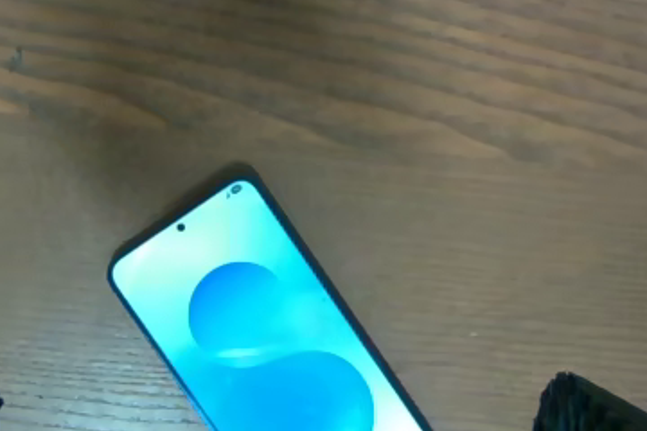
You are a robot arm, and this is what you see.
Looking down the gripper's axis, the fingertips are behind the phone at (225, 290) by 5.3 inches.
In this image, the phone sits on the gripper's left.
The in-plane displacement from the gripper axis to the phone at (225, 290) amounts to 0.6 inches left and 2.7 inches down.
